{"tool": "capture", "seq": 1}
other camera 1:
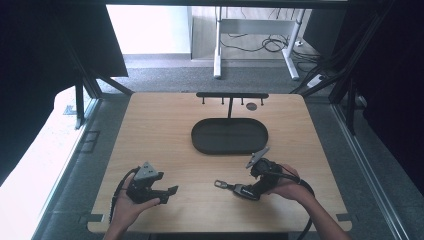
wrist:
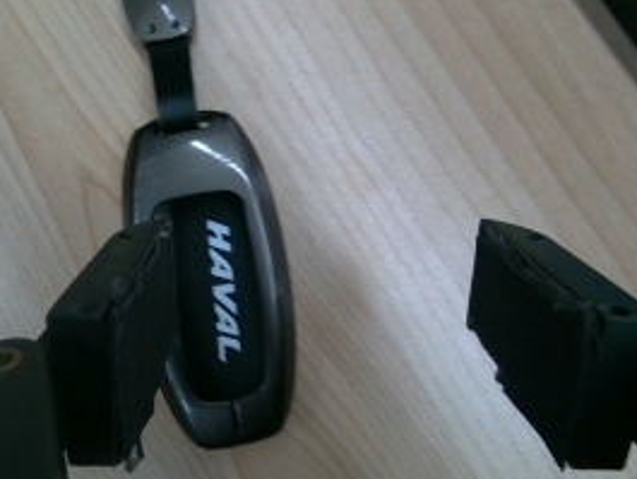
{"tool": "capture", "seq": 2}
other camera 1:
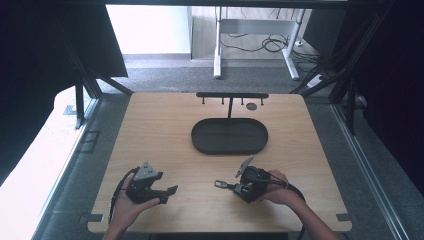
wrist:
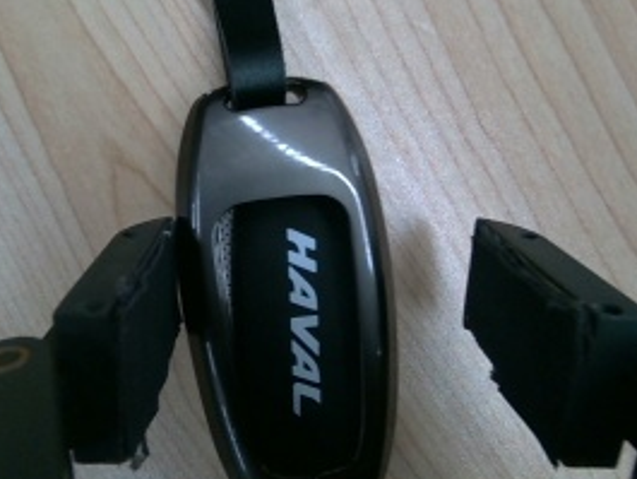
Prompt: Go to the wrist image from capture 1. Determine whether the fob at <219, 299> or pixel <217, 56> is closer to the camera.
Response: The fob at <219, 299>

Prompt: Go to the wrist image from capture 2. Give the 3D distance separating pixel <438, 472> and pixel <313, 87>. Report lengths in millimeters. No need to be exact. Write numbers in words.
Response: Ninety millimetres

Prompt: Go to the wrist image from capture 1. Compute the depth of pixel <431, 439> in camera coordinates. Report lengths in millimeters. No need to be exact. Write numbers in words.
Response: One hundred fifty-five millimetres

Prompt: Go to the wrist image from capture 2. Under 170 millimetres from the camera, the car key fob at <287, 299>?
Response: Yes

